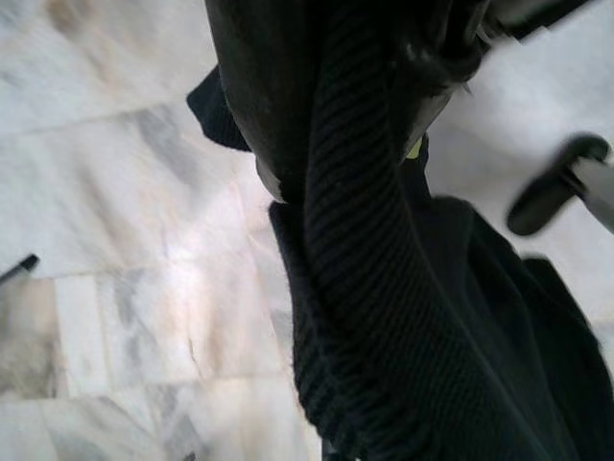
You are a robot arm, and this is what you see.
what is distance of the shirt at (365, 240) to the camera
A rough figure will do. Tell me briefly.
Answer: Approximately 2 inches.
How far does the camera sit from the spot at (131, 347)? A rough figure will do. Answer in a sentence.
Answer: I'd say 35 inches.
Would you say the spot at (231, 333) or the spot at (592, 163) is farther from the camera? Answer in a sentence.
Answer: It would be the spot at (231, 333).
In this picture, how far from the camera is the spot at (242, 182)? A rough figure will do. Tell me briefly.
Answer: 29 inches from the camera.
